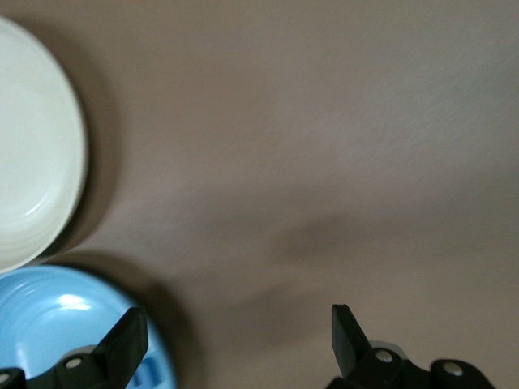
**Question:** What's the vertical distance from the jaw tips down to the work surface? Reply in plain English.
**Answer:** The tool tip's height over the work surface is 67mm.

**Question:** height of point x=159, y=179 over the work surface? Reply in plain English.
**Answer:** Point x=159, y=179 is 0mm above the work surface.

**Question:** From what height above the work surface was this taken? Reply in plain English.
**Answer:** The lens's height over the work surface is 222mm.

